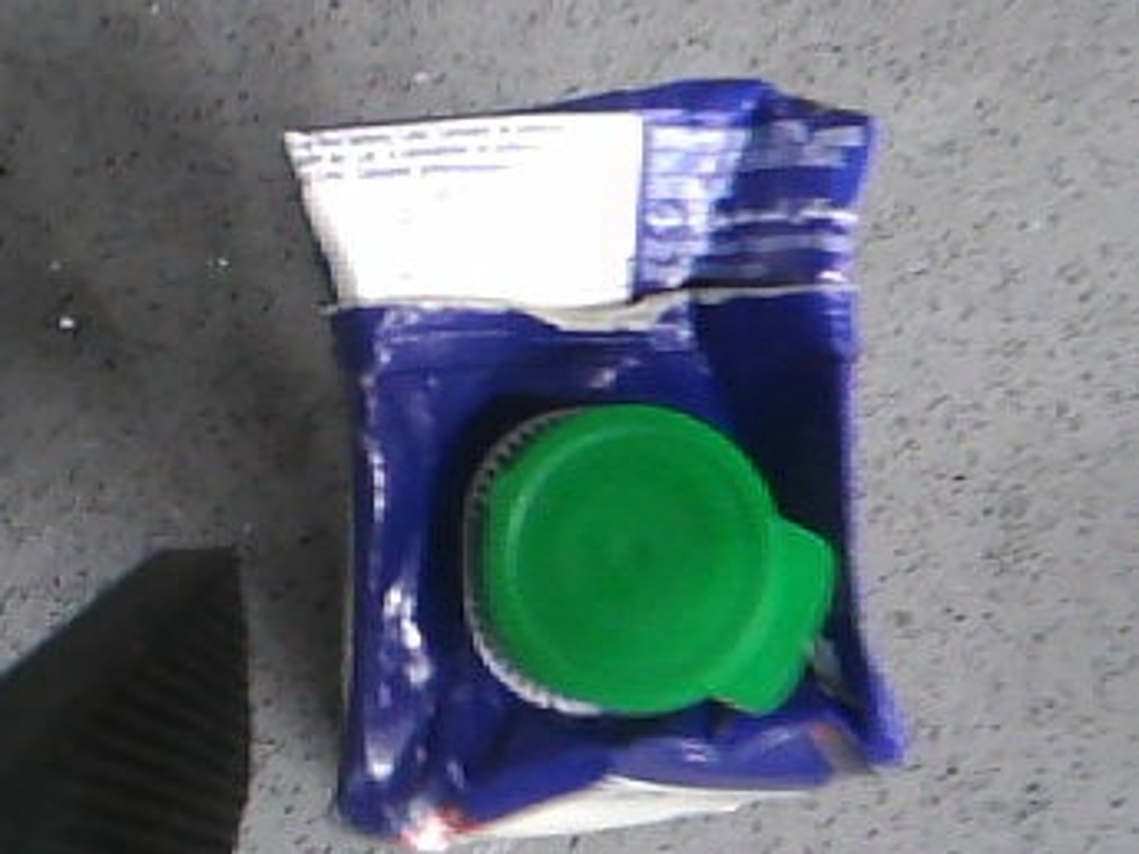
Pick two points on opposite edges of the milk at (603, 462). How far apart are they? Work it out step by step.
Actual size ≈ 5.4 cm
Edges: (351, 482), (852, 444)
Size in pixels = sqrt((852 - 351)^2 + (482 - 444)^2) = 502 px
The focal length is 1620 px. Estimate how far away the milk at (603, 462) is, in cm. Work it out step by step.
Depth = focal length * actual size / size in pixels = 1620 * 5.4 / 502 = 17.4 cm
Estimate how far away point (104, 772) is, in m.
0.086
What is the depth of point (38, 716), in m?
0.084
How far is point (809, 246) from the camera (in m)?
0.184
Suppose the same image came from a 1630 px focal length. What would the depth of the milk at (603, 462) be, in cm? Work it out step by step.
Depth = focal length * actual size / size in pixels = 1630 * 5.4 / 502 = 17.5 cm
